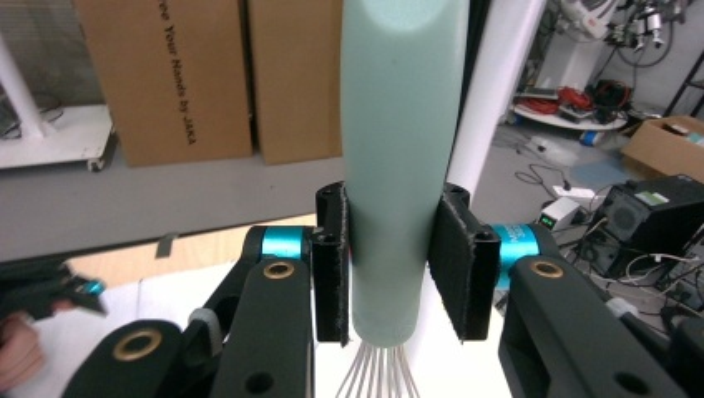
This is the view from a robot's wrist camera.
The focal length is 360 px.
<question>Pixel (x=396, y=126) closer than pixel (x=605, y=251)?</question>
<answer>yes</answer>
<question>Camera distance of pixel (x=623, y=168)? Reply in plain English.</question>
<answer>The range from the camera to pixel (x=623, y=168) is 227 centimeters.</answer>
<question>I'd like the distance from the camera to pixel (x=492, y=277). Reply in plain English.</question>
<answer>The distance between the lens and pixel (x=492, y=277) is 8 centimeters.</answer>
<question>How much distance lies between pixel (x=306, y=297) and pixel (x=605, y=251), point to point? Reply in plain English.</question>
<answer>Going straight from pixel (x=306, y=297) to pixel (x=605, y=251) covers 173 centimeters.</answer>
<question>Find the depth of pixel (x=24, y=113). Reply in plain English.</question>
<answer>The distance from the camera to pixel (x=24, y=113) is 179 centimeters.</answer>
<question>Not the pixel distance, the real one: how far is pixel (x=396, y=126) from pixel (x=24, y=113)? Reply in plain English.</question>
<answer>Pixel (x=396, y=126) and pixel (x=24, y=113) are 241 centimeters apart.</answer>
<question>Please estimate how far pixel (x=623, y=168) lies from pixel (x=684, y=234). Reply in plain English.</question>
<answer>The vector from pixel (x=623, y=168) to pixel (x=684, y=234) has a length of 100 centimeters.</answer>
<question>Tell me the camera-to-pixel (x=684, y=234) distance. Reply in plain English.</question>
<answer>Looking through the camera, pixel (x=684, y=234) is about 142 centimeters away.</answer>
